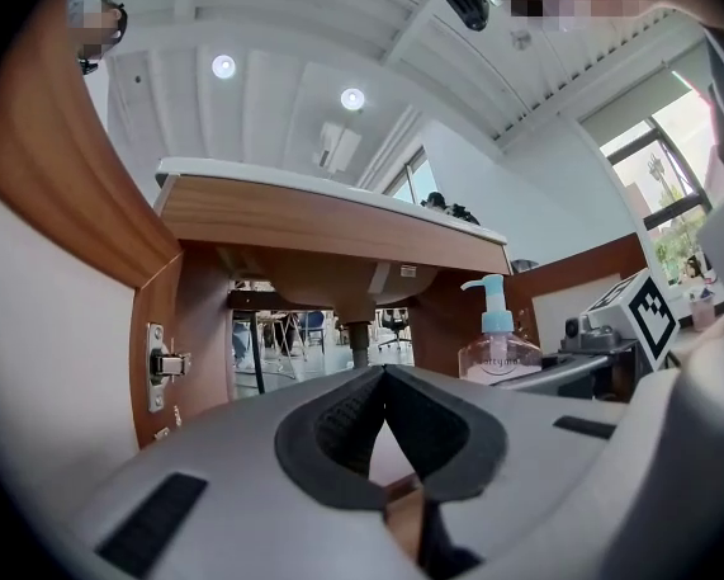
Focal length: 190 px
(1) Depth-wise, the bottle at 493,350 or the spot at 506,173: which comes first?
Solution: The bottle at 493,350
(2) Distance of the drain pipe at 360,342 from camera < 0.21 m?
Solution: Nope
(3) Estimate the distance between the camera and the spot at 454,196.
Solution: Roughly 2.63 m
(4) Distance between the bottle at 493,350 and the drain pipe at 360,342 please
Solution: Roughly 0.26 m
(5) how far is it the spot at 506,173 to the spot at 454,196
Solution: Roughly 0.91 m
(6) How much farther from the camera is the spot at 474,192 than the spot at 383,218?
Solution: Roughly 2.07 m
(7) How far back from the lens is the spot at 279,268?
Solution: Roughly 0.28 m
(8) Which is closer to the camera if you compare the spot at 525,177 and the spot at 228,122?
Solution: The spot at 525,177
